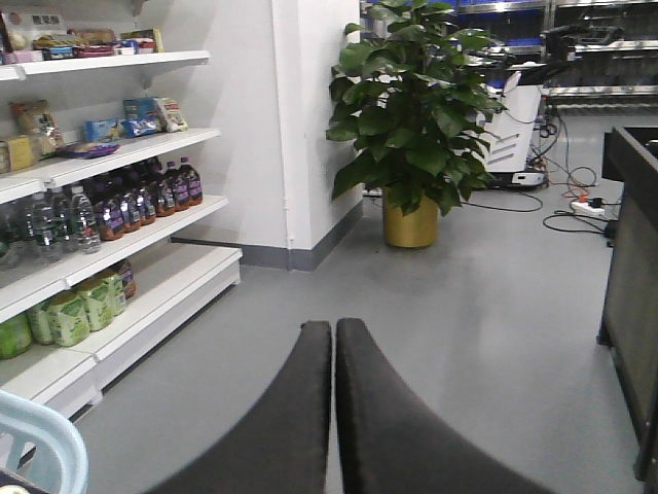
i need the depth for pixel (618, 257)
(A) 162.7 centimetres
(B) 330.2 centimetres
(A) 162.7 centimetres
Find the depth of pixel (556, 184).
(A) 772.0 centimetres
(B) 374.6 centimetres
(B) 374.6 centimetres
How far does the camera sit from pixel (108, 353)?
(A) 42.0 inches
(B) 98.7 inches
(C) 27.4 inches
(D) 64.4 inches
(D) 64.4 inches
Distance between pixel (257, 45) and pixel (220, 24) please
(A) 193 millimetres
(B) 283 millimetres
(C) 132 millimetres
(A) 193 millimetres
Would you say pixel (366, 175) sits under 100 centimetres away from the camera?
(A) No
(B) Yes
(A) No
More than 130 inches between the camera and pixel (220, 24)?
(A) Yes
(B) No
(B) No
